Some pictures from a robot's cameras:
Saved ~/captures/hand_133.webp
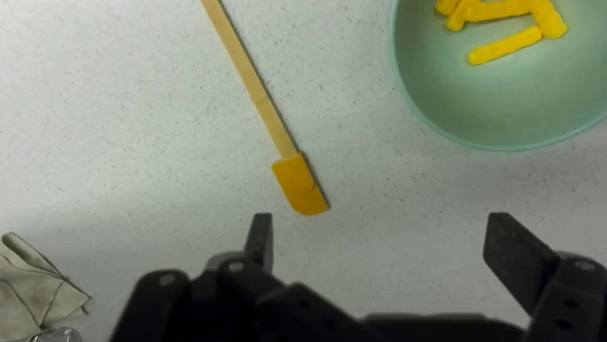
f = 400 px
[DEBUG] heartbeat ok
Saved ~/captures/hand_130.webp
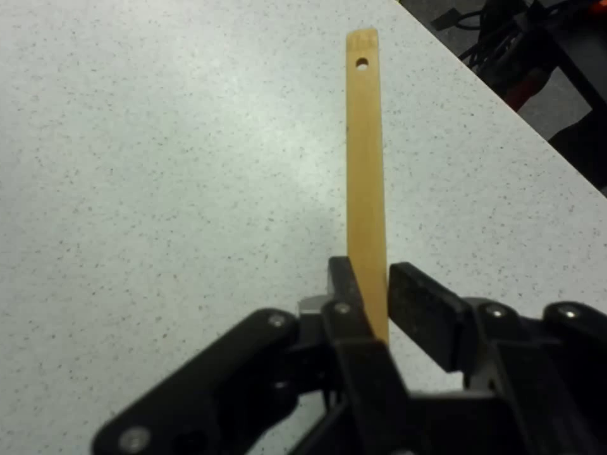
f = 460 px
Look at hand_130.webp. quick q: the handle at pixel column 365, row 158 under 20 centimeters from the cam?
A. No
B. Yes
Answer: B.
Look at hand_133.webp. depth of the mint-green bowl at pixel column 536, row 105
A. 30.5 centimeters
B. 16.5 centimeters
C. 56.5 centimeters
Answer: A.
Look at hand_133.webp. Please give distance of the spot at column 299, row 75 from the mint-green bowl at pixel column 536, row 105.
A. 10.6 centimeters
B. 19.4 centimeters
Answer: B.
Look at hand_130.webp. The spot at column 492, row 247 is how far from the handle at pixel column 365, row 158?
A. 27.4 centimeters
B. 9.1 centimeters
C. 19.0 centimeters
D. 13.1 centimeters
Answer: D.
